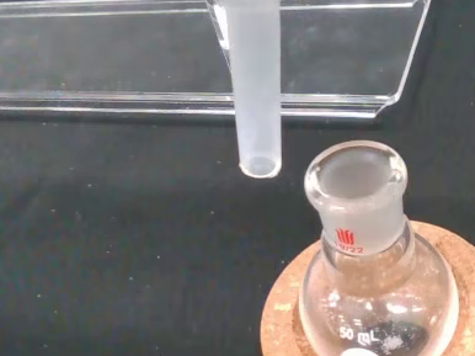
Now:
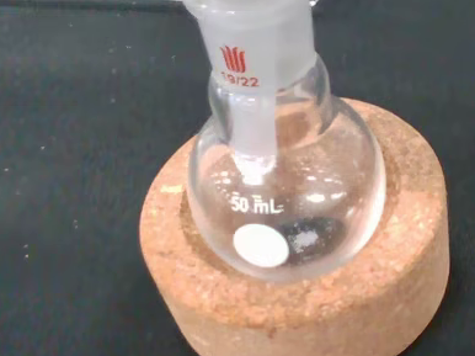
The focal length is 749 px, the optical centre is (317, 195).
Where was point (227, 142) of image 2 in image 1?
[335, 285]
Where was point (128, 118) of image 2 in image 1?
[227, 229]
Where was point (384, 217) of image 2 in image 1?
[458, 328]
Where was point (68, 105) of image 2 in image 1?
[174, 217]
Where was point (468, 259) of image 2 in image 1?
out of view
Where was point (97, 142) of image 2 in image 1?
[203, 251]
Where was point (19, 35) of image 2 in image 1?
[124, 152]
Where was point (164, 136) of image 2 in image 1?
[259, 244]
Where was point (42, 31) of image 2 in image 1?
[143, 148]
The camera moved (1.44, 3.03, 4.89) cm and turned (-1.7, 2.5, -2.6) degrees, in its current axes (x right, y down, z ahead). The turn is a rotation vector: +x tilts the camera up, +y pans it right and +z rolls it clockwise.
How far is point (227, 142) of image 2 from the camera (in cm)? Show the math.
In image 1: (335, 285)
Lens distortion: small
Corrected for the turn = (335, 285) rotated by (1.7, -2.5, 2.6) degrees = (299, 263)
Disparity in y = 263 − 142 = 121 px
Pixels from centre = 263 − 195 = 68 px
Depth = (focal length × move down − pixels from centre × move ahead) ÷ disparity = (749 × 3.03 − 68 × 4.89) ÷ 121 = (2269.47 − 332.52) ÷ 121 = 1936.95 ÷ 121 = 16.0 cm
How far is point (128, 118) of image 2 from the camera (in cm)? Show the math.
In image 1: (227, 229)
Lens distortion: small
Corrected for the turn = (227, 229) rotated by (1.7, -2.5, 2.6) degrees = (193, 202)
Disparity in y = 202 − 118 = 84 px
Pixels from centre = 202 − 195 = 7 px
Depth = (focal length × move down − pixels from centre × move ahead) ÷ disparity = (749 × 3.03 − 7 × 4.89) ÷ 84 = (2269.47 − 34.23) ÷ 84 = 2235.24 ÷ 84 = 26.6 cm
